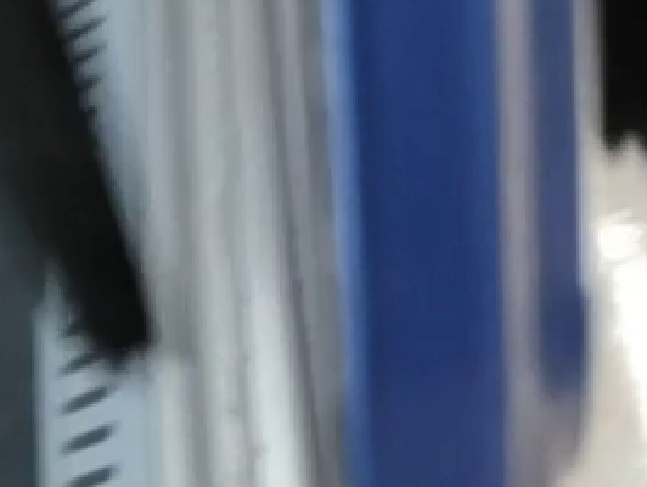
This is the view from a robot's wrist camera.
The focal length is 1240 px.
1. Measure the point at (599, 234) to the point at (71, 400), straight line.
a. 15 cm
b. 57 cm
c. 29 cm
a
2. How far from the point at (246, 3) is the point at (611, 230)?
a. 7 cm
b. 2 cm
c. 13 cm
d. 4 cm
c
3. Looking at this photo, is the point at (611, 230) or the point at (246, 3) farther from where the picture was taken?
a. the point at (246, 3)
b. the point at (611, 230)
a
4. If you stretched a string from the point at (227, 354) straight to the point at (614, 271), how long would it be?
a. 21 cm
b. 7 cm
c. 14 cm
d. 10 cm
d
5. How far is the point at (227, 354) from where the picture was taken?
a. 30 cm
b. 57 cm
a
6. Find the depth of the point at (599, 234).
a. 25 cm
b. 55 cm
c. 11 cm
a
7. What is the depth value of the point at (59, 422)?
a. 60 cm
b. 32 cm
b
